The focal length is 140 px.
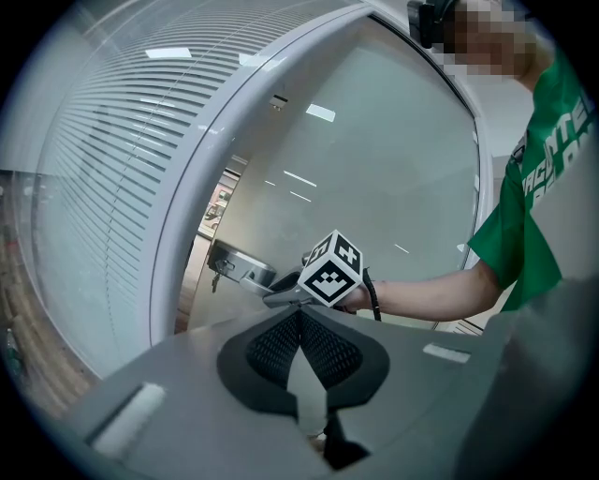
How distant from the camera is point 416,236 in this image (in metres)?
0.32

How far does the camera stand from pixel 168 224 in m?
0.17

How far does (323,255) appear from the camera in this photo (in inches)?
6.96

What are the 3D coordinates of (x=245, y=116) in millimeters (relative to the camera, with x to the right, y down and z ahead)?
(-89, -201, 184)

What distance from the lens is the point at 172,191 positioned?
163mm

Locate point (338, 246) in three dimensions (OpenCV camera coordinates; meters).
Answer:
(0.053, 0.012, 0.188)

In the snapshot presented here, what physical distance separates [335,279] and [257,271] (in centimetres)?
15.0

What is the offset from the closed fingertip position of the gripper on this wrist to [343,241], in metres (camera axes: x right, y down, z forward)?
(0.057, -0.048, 0.093)

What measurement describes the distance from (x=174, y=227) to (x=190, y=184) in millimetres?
70

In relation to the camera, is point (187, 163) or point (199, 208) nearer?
point (187, 163)

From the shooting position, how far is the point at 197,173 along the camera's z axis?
0.17 m

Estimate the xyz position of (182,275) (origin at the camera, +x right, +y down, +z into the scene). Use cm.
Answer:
(-21.5, 7.0, 21.4)

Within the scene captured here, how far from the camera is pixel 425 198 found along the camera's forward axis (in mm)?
316

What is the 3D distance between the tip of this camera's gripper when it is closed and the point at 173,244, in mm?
224

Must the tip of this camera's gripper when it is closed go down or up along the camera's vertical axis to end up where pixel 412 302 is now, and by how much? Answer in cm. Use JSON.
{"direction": "down", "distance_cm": 5.2}

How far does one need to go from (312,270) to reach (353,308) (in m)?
0.12

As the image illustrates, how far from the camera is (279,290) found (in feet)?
0.85

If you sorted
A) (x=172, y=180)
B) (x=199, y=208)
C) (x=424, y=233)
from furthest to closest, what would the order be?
(x=424, y=233)
(x=199, y=208)
(x=172, y=180)

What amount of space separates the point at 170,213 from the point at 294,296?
23.6cm

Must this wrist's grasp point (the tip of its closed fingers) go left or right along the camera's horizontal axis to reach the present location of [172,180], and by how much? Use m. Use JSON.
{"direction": "left", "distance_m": 0.197}

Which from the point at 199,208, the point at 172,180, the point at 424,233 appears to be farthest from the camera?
the point at 424,233

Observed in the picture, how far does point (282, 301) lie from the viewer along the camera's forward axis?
0.773ft

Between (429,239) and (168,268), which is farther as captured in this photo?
(429,239)

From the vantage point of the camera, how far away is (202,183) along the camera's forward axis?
7.27 inches

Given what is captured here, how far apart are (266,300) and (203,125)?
1.024 feet

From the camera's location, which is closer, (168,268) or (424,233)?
(168,268)
